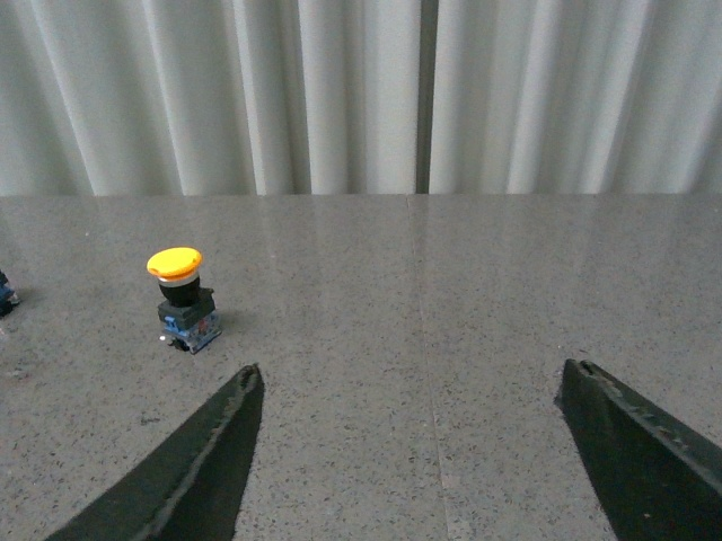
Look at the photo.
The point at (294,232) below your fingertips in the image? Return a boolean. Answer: false
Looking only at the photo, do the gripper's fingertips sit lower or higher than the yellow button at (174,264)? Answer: lower
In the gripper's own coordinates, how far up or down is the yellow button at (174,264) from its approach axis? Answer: down: 8.4cm
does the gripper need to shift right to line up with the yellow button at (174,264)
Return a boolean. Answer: false
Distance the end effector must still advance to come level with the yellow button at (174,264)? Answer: about 20.6cm
